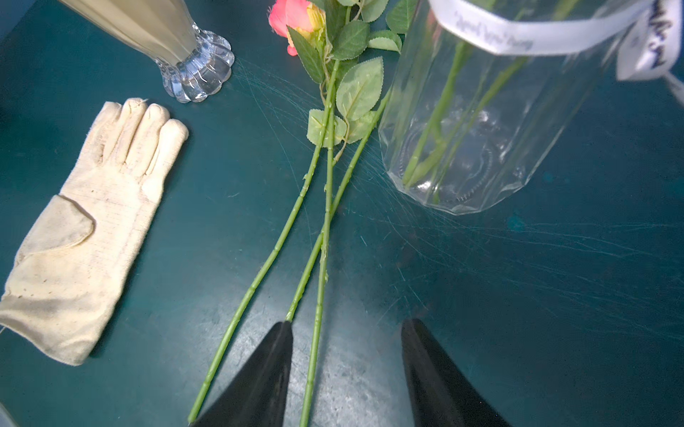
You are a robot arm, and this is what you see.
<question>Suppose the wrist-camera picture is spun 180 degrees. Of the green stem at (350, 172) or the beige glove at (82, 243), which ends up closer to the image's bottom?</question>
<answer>The green stem</answer>
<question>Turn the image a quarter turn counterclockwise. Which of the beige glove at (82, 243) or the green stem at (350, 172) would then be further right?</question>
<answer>The beige glove</answer>
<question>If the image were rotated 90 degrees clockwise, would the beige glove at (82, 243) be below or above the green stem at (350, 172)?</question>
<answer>Above</answer>
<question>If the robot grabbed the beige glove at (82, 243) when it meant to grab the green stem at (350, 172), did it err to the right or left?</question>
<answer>Left</answer>
